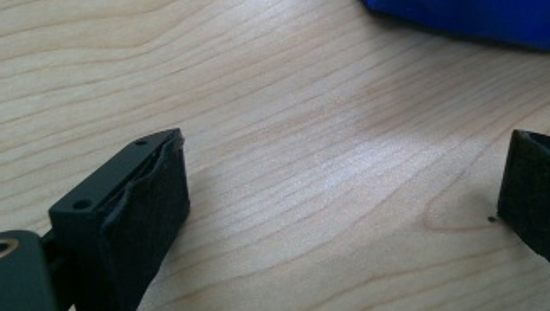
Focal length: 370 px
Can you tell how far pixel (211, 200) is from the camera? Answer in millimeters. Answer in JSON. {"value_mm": 105}
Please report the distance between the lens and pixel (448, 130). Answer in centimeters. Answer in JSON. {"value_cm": 11}
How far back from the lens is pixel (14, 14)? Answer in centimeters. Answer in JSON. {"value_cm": 14}
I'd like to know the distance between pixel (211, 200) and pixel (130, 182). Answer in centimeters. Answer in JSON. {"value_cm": 4}
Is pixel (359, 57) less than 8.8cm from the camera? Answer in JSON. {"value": false}
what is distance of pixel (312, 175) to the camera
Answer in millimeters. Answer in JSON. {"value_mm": 105}
